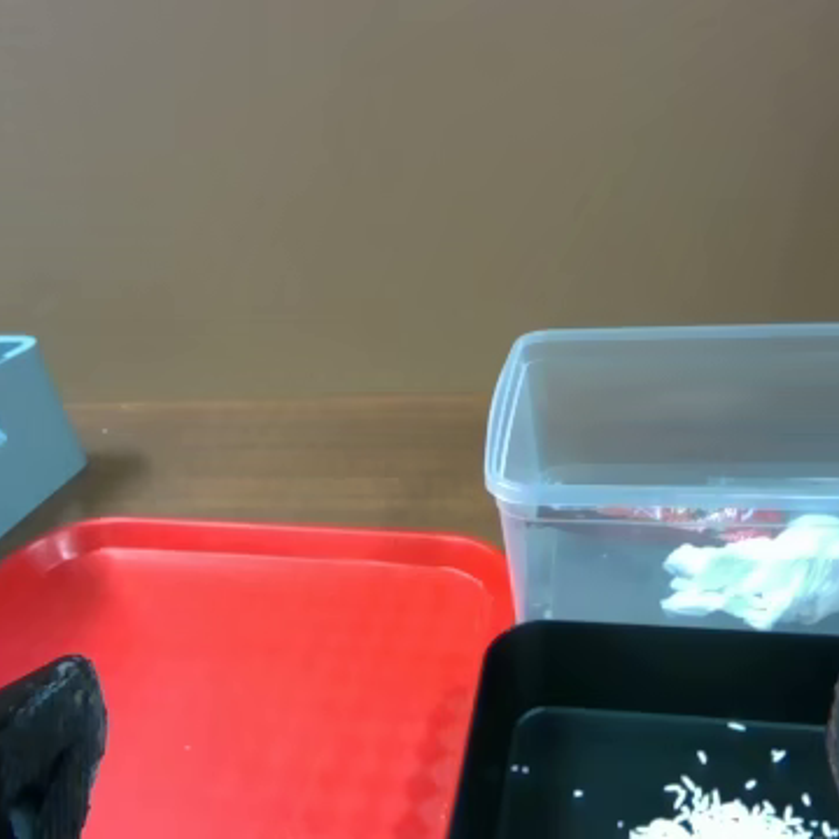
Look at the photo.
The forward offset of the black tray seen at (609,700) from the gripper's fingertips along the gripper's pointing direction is 17.0 cm.
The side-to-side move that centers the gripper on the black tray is 6.0 cm right.
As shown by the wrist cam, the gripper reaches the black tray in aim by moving down.
